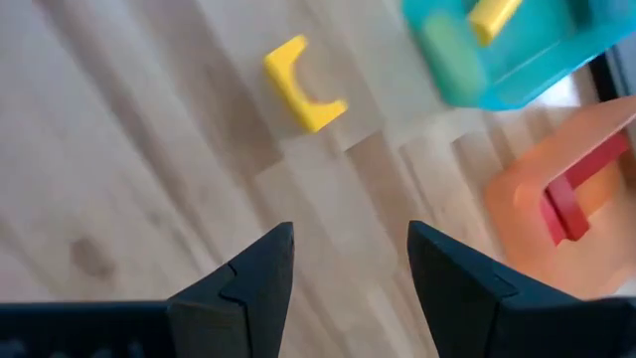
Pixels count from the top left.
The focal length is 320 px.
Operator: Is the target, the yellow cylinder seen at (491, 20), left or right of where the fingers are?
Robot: I'm going with right.
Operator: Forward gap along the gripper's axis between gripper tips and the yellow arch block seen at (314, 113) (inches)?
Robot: 5.2 in in the pointing direction.
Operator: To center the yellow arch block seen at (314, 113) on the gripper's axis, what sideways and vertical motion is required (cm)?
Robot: The sideways and vertical offset from the gripper's axis to the yellow arch block seen at (314, 113) is 1.8 cm to the left and 2.0 cm up.
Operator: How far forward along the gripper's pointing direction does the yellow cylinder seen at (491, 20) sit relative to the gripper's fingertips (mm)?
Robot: The yellow cylinder seen at (491, 20) is 190 mm ahead.
